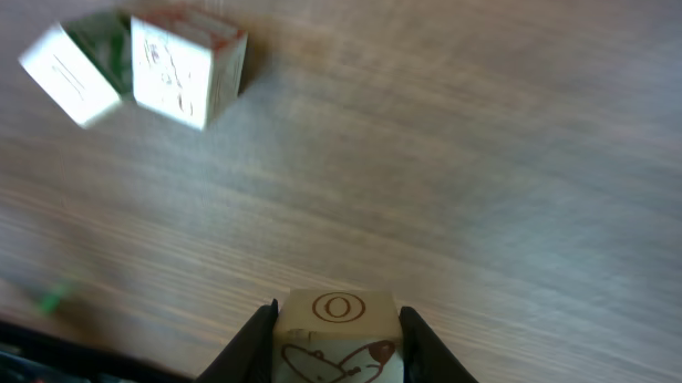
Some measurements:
How much distance separates the camera from the spot at pixel (x=22, y=88), in centimeters?
It's roughly 17.9cm from the lens.

Work out how far the spot at pixel (x=492, y=66) is from the spot at pixel (x=209, y=53). In centimeters, please.
Looks like 10.0cm.

distance from camera to the spot at pixel (x=79, y=142), in centimeters?
I'd estimate 19.4cm.

Which would the camera see as farther away: the spot at pixel (x=334, y=182) or the spot at pixel (x=492, y=66)?
I think the spot at pixel (x=334, y=182).

I'd like the distance from the camera to the spot at pixel (x=458, y=187). In centimeters, please.
About 16.7cm.

Has the spot at pixel (x=403, y=142) got more than 30cm of space between it and the camera? Yes or no?
no

I'd like the distance from the camera to the spot at pixel (x=209, y=53). In centimeters, please.
Estimated at 11.8cm.

